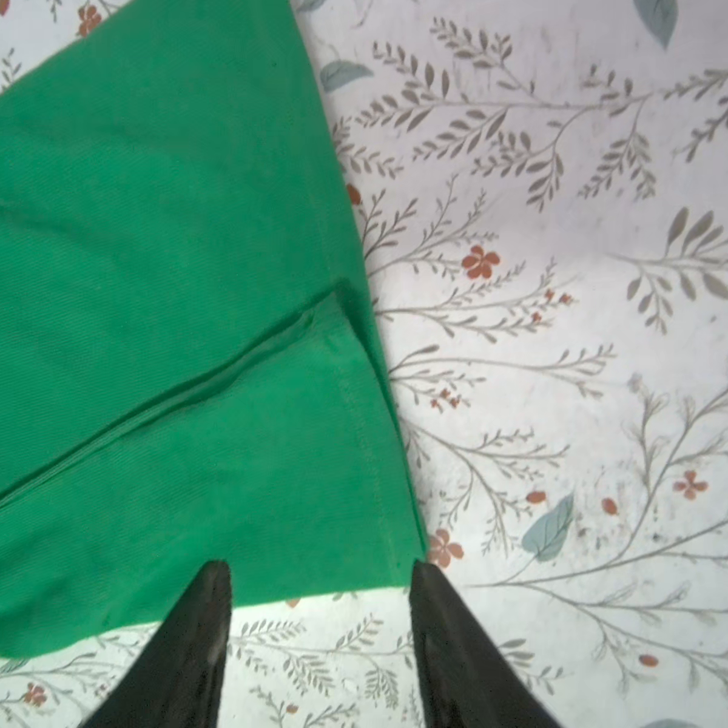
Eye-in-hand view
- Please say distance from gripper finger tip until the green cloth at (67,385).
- 7.2 in
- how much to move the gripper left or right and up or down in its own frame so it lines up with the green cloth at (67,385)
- left by 5.2 in, down by 0.9 in
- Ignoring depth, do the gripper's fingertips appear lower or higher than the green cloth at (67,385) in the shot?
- lower
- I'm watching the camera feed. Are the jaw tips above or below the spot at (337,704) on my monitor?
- above
